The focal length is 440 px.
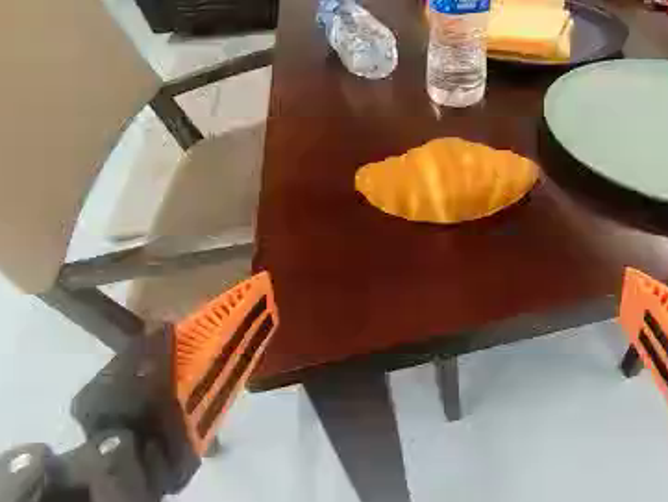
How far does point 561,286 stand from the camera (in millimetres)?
272

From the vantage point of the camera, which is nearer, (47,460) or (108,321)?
(47,460)

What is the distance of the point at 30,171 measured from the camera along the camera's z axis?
57.5cm

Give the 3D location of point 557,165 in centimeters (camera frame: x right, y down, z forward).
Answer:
(19.3, -7.3, 35.0)

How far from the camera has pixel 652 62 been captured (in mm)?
411

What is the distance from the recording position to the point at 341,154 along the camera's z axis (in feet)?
1.33

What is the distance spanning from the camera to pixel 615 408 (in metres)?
0.85

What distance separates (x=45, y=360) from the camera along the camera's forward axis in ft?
4.07

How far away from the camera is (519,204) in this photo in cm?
32.7

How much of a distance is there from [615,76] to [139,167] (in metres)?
1.63

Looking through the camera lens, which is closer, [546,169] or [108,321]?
[546,169]

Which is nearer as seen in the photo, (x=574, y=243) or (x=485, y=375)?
(x=574, y=243)

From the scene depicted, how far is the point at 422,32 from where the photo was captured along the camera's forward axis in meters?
0.57

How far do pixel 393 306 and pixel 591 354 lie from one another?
2.814ft

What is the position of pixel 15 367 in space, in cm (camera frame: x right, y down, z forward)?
(-70.2, 25.3, 124.5)

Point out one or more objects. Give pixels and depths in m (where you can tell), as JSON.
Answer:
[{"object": "dark brown wooden table", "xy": [376, 289], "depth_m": 0.302}, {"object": "clear plastic bottle", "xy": [459, 65]}]

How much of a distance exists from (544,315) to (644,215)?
0.12 meters

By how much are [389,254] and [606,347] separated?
0.87 meters
